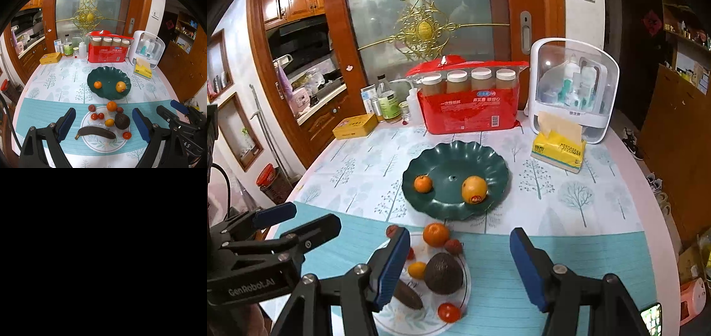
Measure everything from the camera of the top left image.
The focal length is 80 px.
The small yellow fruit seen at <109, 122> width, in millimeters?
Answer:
37mm
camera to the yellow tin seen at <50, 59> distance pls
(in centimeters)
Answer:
49.2cm
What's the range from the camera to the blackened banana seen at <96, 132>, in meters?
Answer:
0.250m
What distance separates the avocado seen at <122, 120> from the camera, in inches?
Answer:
10.4in
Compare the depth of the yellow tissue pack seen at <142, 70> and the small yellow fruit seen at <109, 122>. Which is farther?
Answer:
the yellow tissue pack
